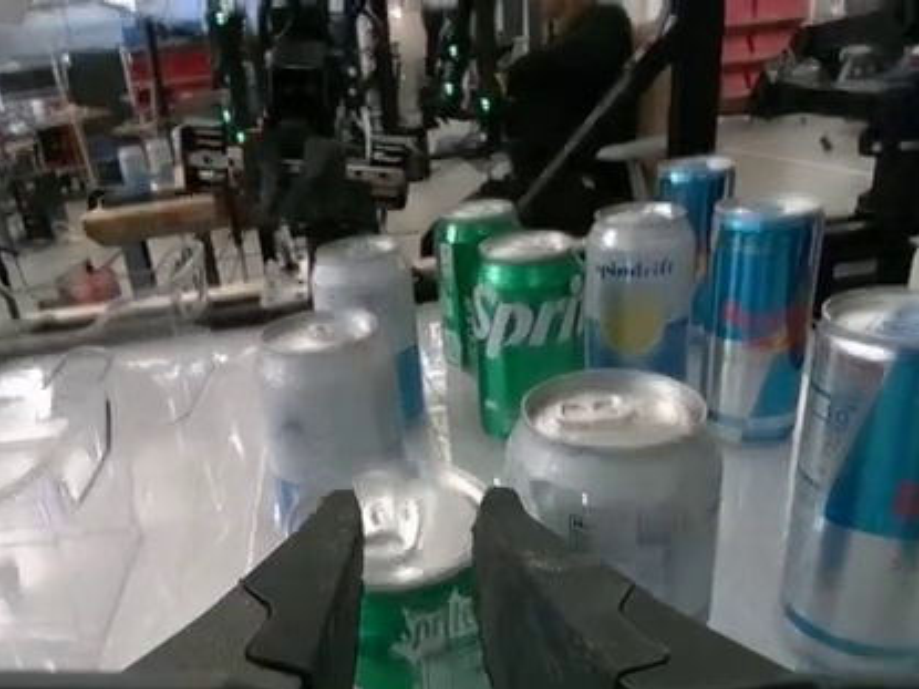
**Question:** Tearing strips off a print of this image starting at its top, which of the silver can at pixel column 610, row 455 or the green can at pixel column 525, row 297 is torn away first? Answer in JSON.
**Answer:** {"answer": "the green can"}

**Question:** Which way, left or right in the image, would the green can at pixel column 525, row 297 be shoved if the silver-and-blue can at pixel column 915, row 357 were pushed straight into it? Answer in JSON.
**Answer:** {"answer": "left"}

**Question:** In a left-right mirrored copy of the photo, which side of the silver-and-blue can at pixel column 915, row 357 is the green can at pixel column 525, row 297 on, right or left? Answer in JSON.
**Answer:** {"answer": "right"}

**Question:** If the gripper must move toward the silver can at pixel column 610, row 455, should it shift left or right in this view? Answer in JSON.
**Answer:** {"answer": "right"}

**Question:** Does the silver can at pixel column 610, row 455 fall inside the left half of the frame? Answer in JSON.
**Answer:** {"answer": "no"}

